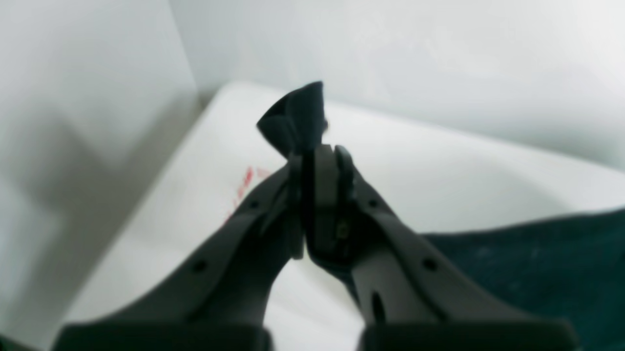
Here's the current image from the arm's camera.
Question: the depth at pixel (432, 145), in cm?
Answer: 54.4 cm.

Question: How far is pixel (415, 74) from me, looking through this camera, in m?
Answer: 0.497 m.

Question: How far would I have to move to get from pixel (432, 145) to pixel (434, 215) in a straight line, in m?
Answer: 0.163 m.

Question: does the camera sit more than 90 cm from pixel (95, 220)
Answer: Nope.

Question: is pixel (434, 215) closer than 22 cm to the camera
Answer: Nope.

